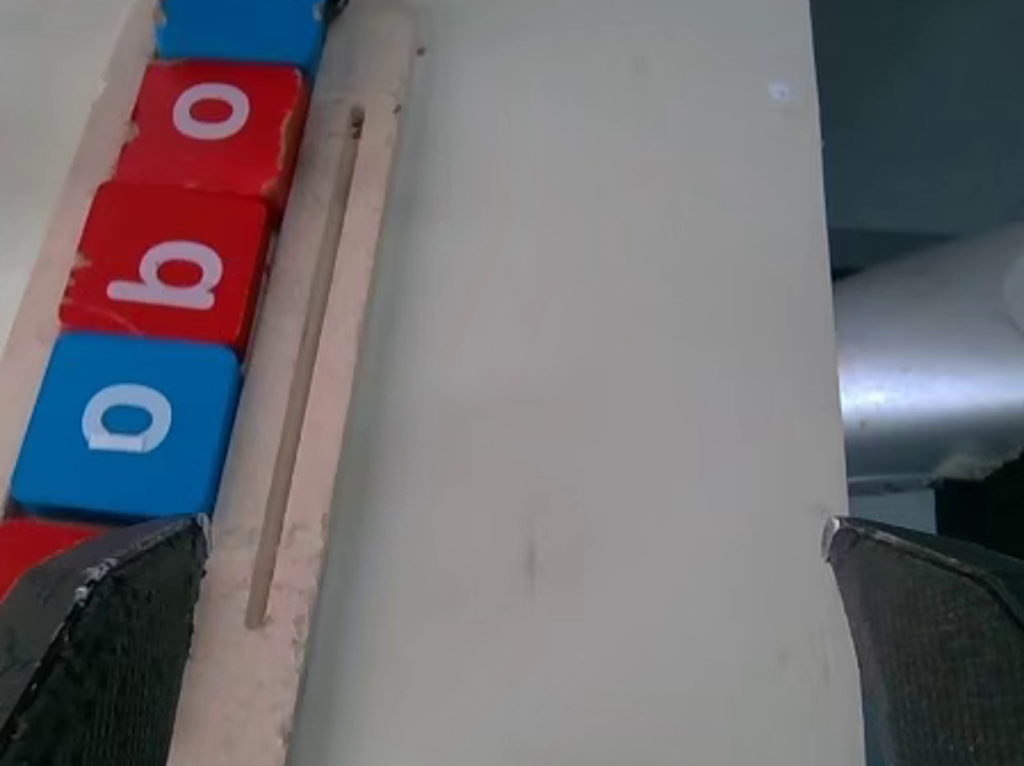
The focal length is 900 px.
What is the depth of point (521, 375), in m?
0.161
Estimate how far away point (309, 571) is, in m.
0.140
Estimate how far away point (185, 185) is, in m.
0.161
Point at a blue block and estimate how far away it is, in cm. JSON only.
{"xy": [126, 441], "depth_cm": 14.3}
